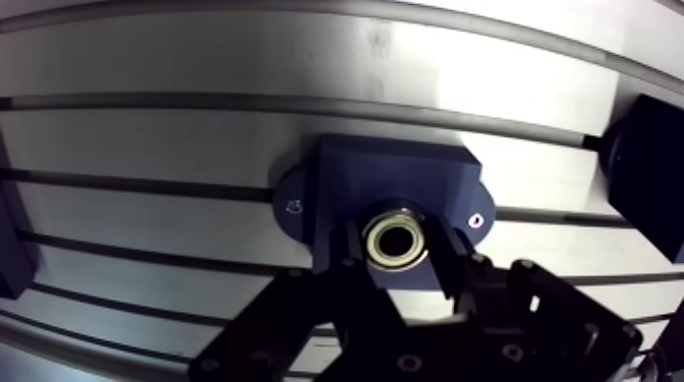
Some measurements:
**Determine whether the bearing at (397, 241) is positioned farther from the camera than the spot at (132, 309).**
no

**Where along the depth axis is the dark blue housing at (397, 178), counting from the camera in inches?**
approx. 6.8 in

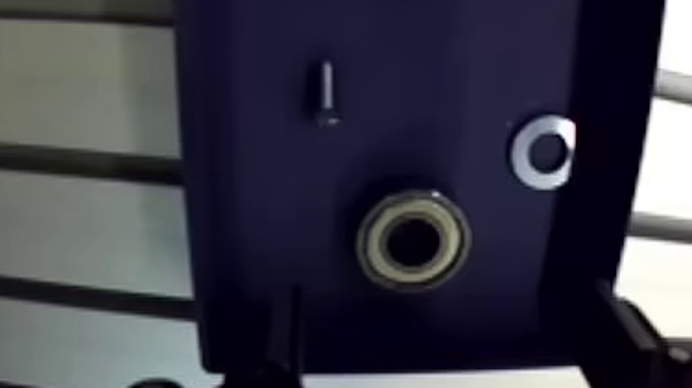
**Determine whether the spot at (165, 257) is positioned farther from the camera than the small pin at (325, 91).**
yes

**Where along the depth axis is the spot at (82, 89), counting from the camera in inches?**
approx. 7.9 in

